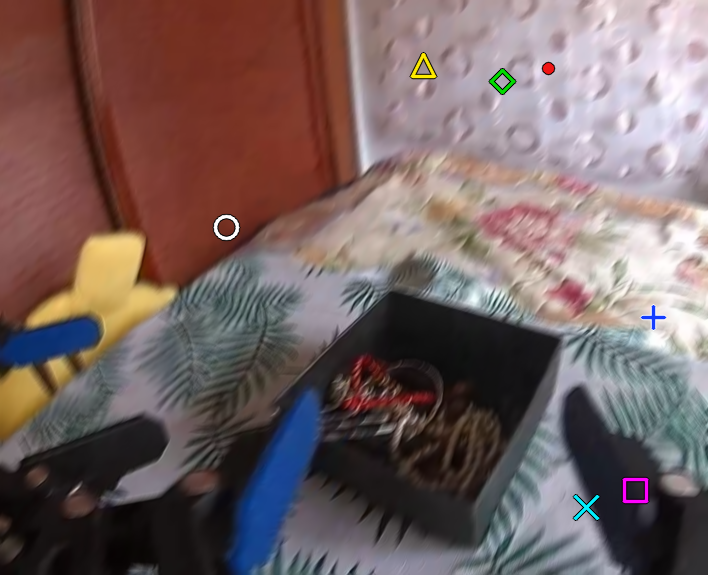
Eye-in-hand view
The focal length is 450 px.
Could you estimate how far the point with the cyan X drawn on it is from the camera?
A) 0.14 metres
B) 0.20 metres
B)
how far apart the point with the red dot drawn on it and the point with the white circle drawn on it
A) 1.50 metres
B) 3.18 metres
A)
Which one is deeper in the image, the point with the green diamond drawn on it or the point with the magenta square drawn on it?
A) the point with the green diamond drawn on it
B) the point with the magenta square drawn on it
A)
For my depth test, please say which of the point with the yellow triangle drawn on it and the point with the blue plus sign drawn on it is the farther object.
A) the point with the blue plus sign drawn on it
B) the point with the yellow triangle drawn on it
B)
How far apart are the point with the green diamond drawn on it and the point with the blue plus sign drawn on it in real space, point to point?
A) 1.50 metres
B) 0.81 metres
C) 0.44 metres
A)
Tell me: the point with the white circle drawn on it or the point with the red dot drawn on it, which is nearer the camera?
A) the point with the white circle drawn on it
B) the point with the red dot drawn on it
A)
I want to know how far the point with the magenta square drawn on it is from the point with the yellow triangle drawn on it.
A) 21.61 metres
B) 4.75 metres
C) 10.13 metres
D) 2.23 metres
D)
